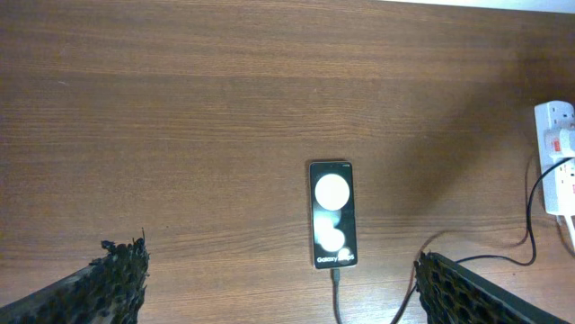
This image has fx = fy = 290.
Query: In a horizontally flipped copy of this photo, which side would the white adapter be on compared with the phone, left or right?
Result: left
Query: If the image were displayed upside down on a monitor, which of the white adapter or the phone would a viewer see further up the screen?
Result: the phone
Query: Trading the positions of the phone and the white adapter, which of them, the phone or the white adapter, moves to the left?
Result: the white adapter
